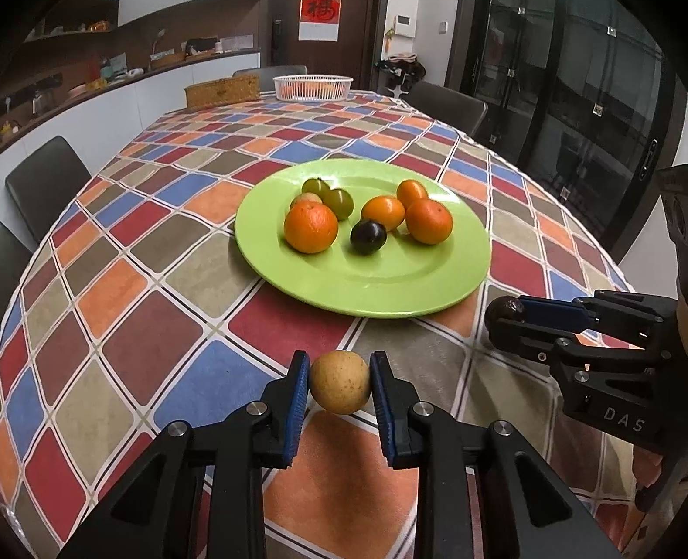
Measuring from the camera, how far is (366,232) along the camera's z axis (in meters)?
0.194

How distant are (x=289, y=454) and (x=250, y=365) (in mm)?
89

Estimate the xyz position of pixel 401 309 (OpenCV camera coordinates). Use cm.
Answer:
(3.4, 1.7, 15.4)

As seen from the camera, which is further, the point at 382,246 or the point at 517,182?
the point at 517,182

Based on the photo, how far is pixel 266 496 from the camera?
94mm

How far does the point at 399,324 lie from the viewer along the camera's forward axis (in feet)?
0.558

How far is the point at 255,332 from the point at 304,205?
0.095 meters

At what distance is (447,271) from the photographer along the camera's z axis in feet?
0.618

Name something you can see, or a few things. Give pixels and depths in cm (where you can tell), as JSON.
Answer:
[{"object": "checked cloth", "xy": [167, 335], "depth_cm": 14.8}, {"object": "round tan fruit", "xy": [340, 380], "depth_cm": 10.0}, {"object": "glass door", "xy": [582, 103]}, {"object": "green plate", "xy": [386, 294], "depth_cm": 16.6}, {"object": "wicker box", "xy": [222, 92], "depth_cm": 65.3}, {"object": "white basket", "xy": [312, 87], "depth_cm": 65.8}]

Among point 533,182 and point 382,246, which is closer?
point 382,246

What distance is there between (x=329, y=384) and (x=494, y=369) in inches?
4.66

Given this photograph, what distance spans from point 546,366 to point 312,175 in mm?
283

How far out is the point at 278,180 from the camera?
0.253m

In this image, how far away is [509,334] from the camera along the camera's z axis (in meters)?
0.129

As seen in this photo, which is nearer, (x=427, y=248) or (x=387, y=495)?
(x=387, y=495)

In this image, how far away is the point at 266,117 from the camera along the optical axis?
1.718ft

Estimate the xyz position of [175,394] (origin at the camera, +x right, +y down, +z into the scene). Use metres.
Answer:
(-0.098, 0.066, 0.122)

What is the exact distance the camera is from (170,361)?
13.6 centimetres
